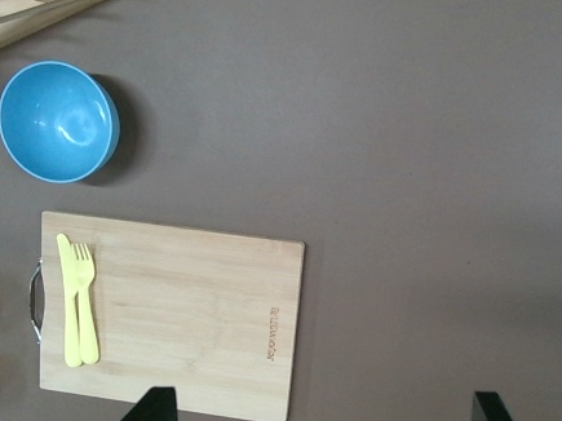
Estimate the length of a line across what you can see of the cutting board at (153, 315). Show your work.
Physical size: about 32.5 cm
Opposite edges: (45, 302), (295, 333)
Apparent size = sqrt((295 - 45)^2 + (333 - 302)^2) = 252 px
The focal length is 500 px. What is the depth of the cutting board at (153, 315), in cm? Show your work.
Depth = focal length * physical size / apparent size = 500 * 32.5 / 252 = 64.5 cm
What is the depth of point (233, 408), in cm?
64.3
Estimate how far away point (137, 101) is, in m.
0.60
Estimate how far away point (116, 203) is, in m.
0.62
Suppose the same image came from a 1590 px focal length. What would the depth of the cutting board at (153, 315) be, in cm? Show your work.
Depth = focal length * physical size / apparent size = 1590 * 32.5 / 252 = 205.1 cm
